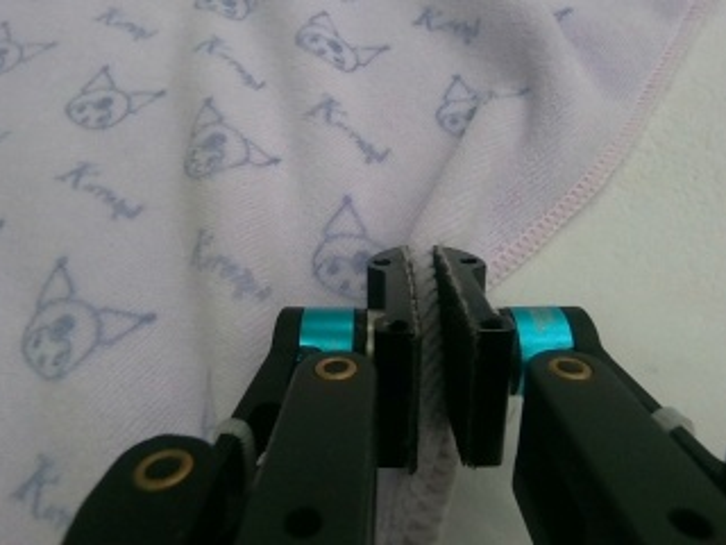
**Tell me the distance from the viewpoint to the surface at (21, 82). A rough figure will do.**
6 inches

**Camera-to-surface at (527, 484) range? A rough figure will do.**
3 inches

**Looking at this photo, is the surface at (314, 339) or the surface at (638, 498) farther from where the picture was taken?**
The surface at (314, 339)

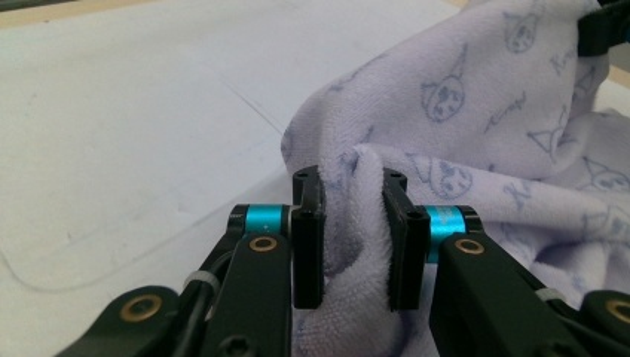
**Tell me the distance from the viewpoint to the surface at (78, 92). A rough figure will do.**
8 inches

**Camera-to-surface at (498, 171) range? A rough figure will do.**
6 inches

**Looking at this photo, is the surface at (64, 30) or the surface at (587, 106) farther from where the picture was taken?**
The surface at (64, 30)

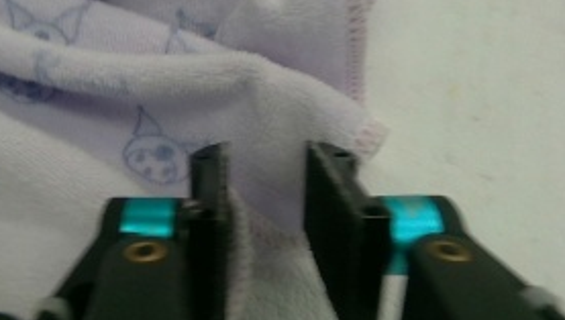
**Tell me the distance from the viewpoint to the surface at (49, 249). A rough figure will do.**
4 inches

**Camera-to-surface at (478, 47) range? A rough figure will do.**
7 inches

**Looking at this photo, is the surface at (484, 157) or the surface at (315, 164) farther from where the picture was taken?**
The surface at (484, 157)

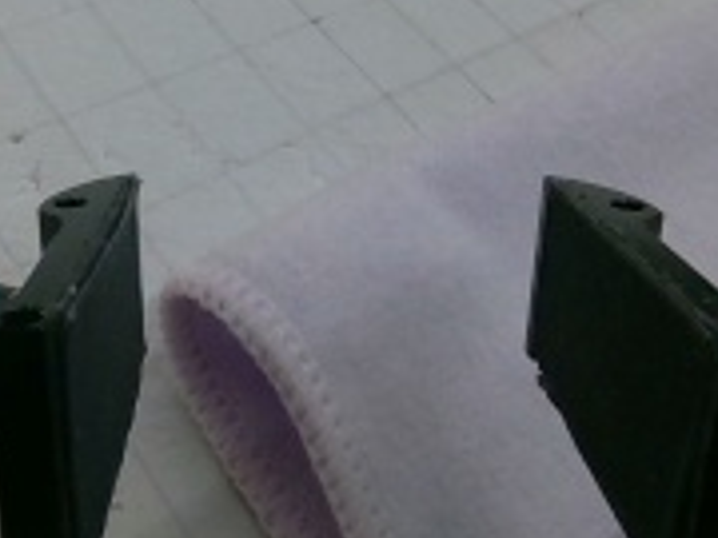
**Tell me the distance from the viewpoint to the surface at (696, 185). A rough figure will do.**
7 inches

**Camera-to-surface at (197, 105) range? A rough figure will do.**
6 inches

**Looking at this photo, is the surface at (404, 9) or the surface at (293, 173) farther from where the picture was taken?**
The surface at (404, 9)

